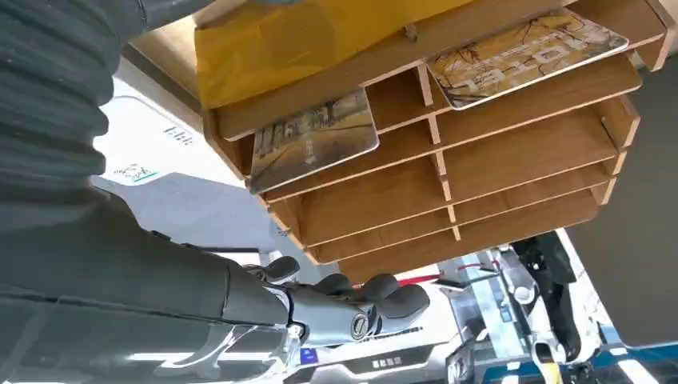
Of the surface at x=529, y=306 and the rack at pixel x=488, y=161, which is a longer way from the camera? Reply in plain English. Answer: Of the surface at x=529, y=306 and the rack at pixel x=488, y=161, the more remote from the camera is the surface at x=529, y=306.
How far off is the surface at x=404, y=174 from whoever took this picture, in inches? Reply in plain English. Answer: In camera coordinates, the surface at x=404, y=174 has a depth of 9.3 in.
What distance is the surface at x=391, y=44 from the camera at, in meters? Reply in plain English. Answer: The surface at x=391, y=44 sits 0.152 m from the camera.
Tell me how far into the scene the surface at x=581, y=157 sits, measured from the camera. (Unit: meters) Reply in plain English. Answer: The camera is separated from the surface at x=581, y=157 by 0.208 m.
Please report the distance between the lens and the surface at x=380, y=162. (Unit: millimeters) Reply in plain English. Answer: In this image, the depth of the surface at x=380, y=162 is roughly 188 mm.
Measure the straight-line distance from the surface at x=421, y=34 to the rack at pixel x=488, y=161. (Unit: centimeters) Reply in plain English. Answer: Straight-line distance, the surface at x=421, y=34 to the rack at pixel x=488, y=161: 10.5 cm.
